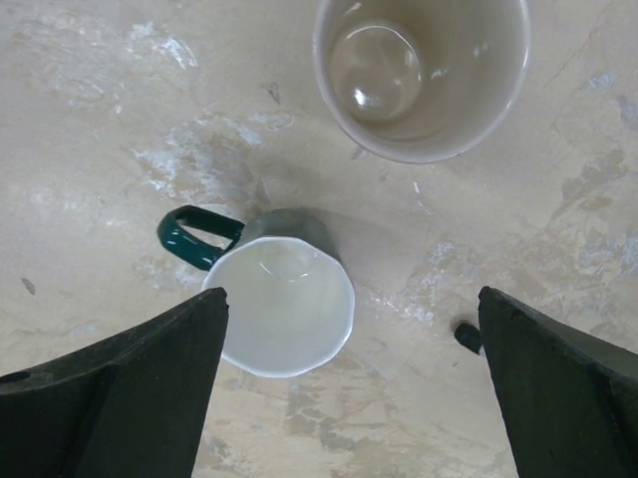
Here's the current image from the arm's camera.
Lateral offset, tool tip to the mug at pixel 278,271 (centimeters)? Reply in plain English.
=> The horizontal offset in the image from the tool tip to the mug at pixel 278,271 is 6 cm left.
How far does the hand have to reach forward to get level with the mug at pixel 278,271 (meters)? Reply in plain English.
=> The gripper's remaining advance to be level with the mug at pixel 278,271 is 0.13 m.
